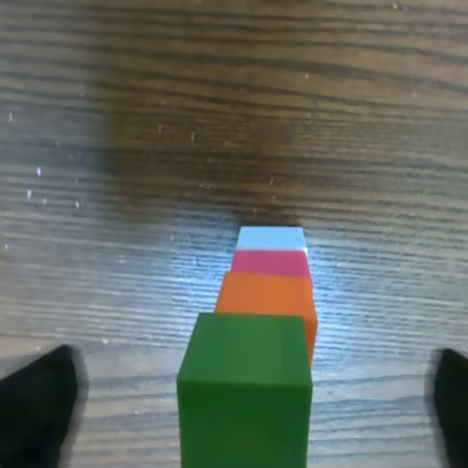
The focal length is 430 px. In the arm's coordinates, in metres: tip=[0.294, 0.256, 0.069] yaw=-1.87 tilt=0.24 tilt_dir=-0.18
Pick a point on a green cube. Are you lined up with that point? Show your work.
Green cube: pixel (245, 381)
Spot straight below the gripper: (254, 369)
Gap right in the picture: about -0.001 m
Gap up in the picture: about 0.007 m (measured in the arm's xy plane; from this camera angle, the point appears below the landing spot)
Picture right, in the arm's axes = (cos(yaw), sin(yaw)) = (cos(-1.87), sin(-1.87)) = (-0.295, -0.956)
Picture up, in the arm's axes = (-sin(yaw), cos(yaw)) = (0.956, -0.295)
Move = gap right * picture right + gap up * picture up = -0.001 * (-0.295, -0.956) + 0.007 * (0.956, -0.295) = (0.007, -0.001) m
Target = tip + move = (0.294, 0.256) + (0.007, -0.001) = (0.301, 0.255) m
Distance to move = sqrt(0.007^2 + (-0.001)^2) = 0.007 m
Lined up (within 0.02 m)? 0.007 < 0.02, so yes
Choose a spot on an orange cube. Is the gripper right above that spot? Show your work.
Orange cube: pixel (256, 293)
Spot straight below the gripper: (254, 369)
Gap right in the picture: about 0.000 m
Gap up in the picture: about 0.010 m
Picture right, in the arm's axes = (cos(yaw), sin(yaw)) = (cos(-1.87), sin(-1.87)) = (-0.295, -0.956)
Picture up, in the arm's axes = (-sin(yaw), cos(yaw)) = (0.956, -0.295)
Move = gap right * picture right + gap up * picture up = 0.000 * (-0.295, -0.956) + 0.010 * (0.956, -0.295) = (0.010, -0.003) m
Target = tip + move = (0.294, 0.256) + (0.010, -0.003) = (0.304, 0.253) m
Distance to move = sqrt(0.010^2 + (-0.003)^2) = 0.010 m
Lined up (within 0.02 m)? 0.010 < 0.02, so yes
